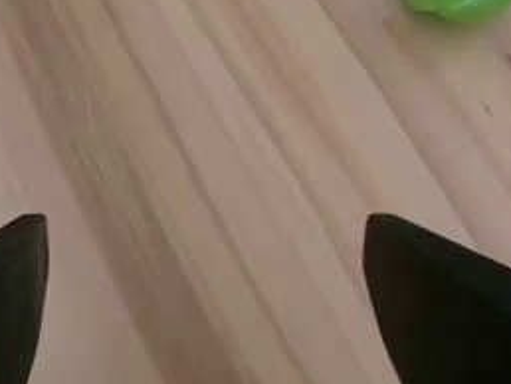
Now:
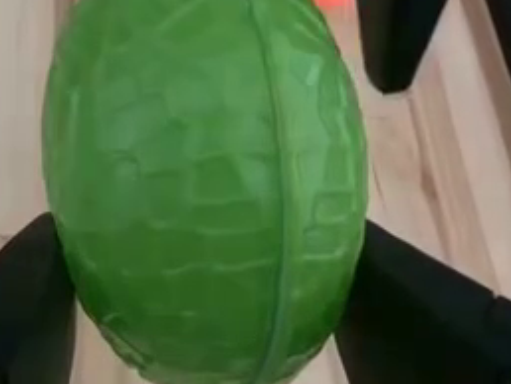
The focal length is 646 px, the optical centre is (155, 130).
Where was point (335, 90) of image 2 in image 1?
moved
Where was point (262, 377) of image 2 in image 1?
moved
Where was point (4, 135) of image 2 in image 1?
out of view
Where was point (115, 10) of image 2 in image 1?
moved
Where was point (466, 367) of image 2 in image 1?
on the gripper
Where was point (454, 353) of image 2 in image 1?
on the gripper
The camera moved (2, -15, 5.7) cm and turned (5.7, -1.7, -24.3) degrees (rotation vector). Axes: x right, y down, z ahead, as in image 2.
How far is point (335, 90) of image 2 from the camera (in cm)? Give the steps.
In image 1: it moved, so can't triangulate
Depth: about 8.2 cm
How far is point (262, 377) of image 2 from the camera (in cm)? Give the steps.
In image 1: it moved, so can't triangulate
Depth: about 8.5 cm
